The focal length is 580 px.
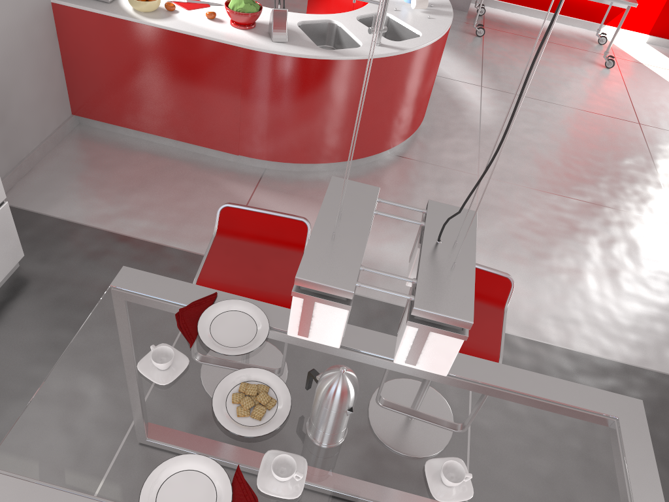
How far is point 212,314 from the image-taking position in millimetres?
1782

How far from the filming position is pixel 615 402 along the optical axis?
70.0 inches

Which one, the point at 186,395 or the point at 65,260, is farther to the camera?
the point at 65,260

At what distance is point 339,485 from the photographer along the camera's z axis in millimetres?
1465

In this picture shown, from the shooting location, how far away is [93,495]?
1.36m

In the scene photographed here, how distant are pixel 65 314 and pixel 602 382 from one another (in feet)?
9.28

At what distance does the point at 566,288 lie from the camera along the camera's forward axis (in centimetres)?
361

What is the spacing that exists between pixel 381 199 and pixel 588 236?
131 inches

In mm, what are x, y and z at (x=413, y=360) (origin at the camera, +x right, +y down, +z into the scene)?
(141, 195, 1031)

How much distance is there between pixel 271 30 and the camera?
3.49 m

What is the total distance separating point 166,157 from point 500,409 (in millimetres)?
2999

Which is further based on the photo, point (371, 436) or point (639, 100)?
point (639, 100)

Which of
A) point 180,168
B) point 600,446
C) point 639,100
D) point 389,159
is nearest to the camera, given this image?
point 600,446

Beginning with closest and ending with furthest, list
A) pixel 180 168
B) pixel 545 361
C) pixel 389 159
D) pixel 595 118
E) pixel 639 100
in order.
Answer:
pixel 545 361, pixel 180 168, pixel 389 159, pixel 595 118, pixel 639 100

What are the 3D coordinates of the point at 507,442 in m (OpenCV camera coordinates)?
(0.48, 0.54, 1.62)

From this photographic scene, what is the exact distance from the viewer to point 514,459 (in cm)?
159

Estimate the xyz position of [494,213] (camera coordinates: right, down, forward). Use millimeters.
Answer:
(1125, -263, 4062)

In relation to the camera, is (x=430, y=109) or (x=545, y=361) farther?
(x=430, y=109)

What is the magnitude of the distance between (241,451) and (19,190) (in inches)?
109

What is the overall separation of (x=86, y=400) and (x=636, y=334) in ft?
10.1

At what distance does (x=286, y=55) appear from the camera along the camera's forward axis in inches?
135

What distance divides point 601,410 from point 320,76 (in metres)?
2.53

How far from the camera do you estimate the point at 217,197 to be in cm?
374
